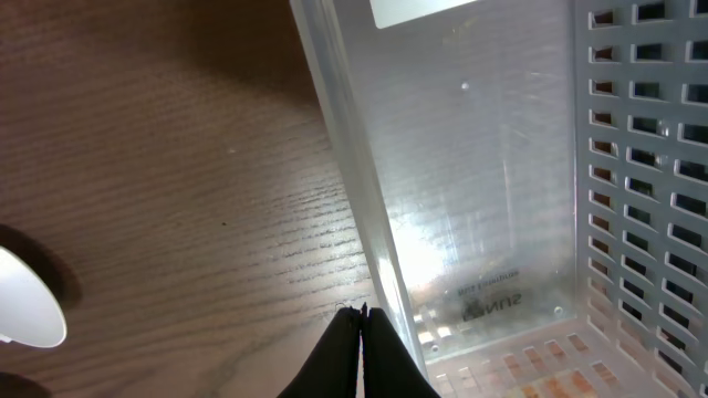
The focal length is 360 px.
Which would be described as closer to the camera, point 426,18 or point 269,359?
point 426,18

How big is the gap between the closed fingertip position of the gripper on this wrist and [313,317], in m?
0.11

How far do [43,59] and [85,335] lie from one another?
5.24 inches

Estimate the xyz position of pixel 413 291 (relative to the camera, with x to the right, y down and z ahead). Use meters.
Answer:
(0.031, 0.050, 0.197)

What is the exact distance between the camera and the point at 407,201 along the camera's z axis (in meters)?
0.18

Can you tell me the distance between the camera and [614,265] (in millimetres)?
178

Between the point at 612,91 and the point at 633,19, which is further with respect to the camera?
the point at 612,91

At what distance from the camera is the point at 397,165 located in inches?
6.63

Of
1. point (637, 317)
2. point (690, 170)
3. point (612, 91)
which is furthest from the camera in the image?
point (637, 317)

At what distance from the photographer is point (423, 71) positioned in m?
0.15

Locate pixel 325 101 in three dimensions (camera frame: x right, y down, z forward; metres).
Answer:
(-0.013, -0.043, 0.156)

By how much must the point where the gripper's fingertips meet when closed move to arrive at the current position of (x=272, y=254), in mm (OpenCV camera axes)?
(-41, -6, 84)

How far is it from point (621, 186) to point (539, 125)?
4.4 cm

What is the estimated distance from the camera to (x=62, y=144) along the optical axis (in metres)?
0.15

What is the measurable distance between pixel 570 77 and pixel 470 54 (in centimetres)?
5.0

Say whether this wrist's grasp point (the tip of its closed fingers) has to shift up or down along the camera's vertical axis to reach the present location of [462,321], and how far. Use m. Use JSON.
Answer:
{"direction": "down", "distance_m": 0.037}

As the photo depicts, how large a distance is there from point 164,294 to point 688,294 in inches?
9.23

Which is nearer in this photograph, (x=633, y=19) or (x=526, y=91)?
(x=633, y=19)

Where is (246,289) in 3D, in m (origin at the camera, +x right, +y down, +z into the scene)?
(-0.057, 0.046, 0.185)

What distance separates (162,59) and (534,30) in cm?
15.6

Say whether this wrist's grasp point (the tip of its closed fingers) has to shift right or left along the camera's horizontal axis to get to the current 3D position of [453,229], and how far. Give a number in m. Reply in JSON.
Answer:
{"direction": "right", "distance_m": 0.051}

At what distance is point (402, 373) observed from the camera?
60 millimetres

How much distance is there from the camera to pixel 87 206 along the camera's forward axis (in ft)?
0.52

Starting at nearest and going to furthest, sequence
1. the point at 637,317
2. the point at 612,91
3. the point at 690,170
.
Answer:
the point at 690,170 < the point at 612,91 < the point at 637,317

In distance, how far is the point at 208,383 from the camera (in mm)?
204

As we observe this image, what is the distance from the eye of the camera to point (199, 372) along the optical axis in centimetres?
20.0

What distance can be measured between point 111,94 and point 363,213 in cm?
11.9
